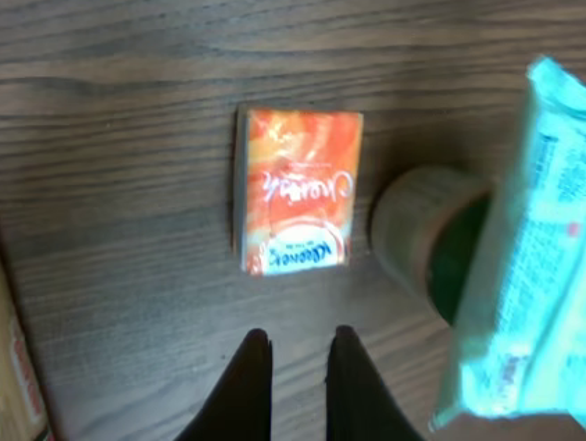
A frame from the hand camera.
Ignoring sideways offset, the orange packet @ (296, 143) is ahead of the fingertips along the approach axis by 4.4 inches.
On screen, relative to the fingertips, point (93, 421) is lower.
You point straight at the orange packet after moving 0.1 inches to the right and 0.2 inches up.
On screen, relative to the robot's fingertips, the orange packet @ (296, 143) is higher.
